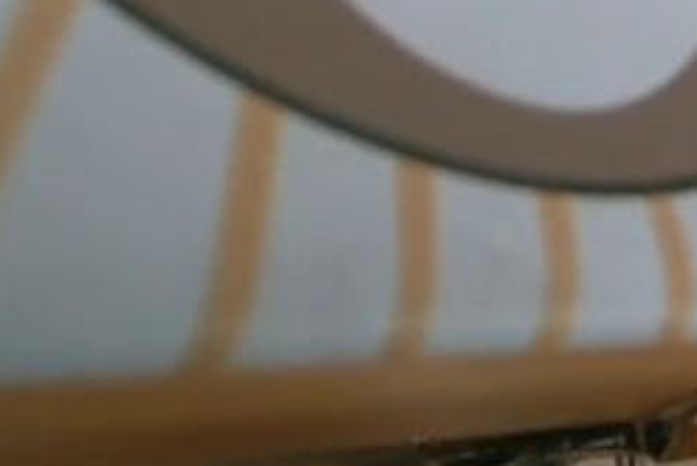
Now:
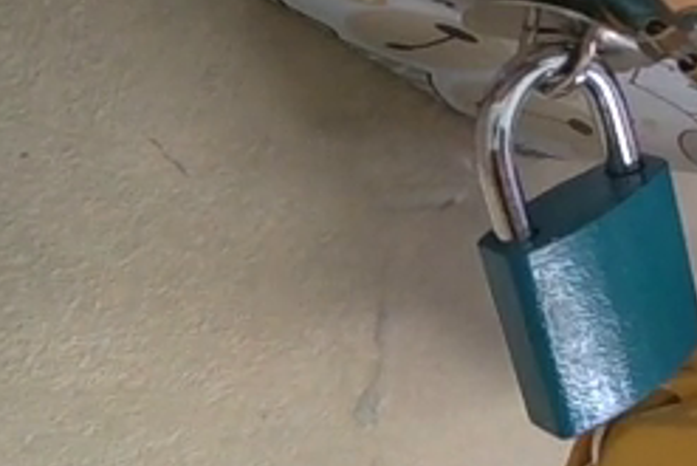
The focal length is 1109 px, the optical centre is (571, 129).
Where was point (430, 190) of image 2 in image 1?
hidden
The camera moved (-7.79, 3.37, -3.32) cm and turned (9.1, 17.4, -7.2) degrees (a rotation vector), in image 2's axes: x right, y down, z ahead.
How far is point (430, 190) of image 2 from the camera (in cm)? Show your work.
Same point in image 1: hidden, so can't triangulate
Depth by eye: about 17.8 cm
